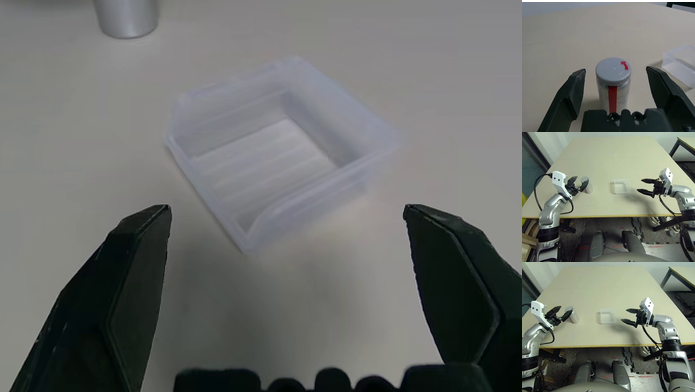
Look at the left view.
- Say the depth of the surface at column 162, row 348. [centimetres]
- approximately 20.8 cm
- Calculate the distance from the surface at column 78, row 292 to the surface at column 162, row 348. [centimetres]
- approximately 14.0 cm
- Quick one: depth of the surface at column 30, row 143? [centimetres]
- approximately 30.0 cm
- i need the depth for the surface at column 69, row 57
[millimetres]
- approximately 378 mm
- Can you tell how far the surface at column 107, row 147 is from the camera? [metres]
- approximately 0.300 m
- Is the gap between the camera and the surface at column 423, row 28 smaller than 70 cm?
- yes
